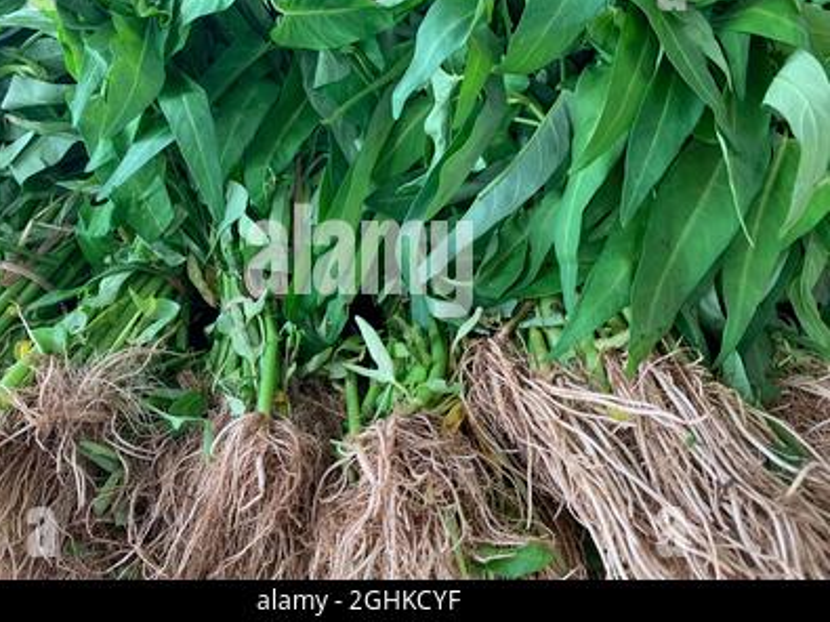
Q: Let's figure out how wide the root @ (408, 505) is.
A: 9.1 cm
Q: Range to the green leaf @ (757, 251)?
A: 69.3 cm
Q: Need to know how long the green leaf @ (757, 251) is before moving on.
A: 10.9 cm
